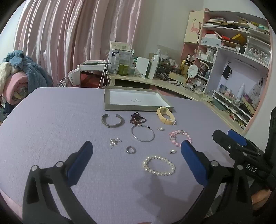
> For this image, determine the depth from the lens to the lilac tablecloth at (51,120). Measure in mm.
265 millimetres
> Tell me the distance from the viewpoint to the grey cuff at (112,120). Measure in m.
0.339 metres
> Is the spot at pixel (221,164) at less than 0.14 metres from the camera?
no
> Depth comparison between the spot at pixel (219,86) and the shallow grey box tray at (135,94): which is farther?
the spot at pixel (219,86)
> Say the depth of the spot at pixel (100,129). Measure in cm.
29.3 centimetres
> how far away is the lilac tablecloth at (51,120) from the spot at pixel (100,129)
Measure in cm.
17.6 centimetres
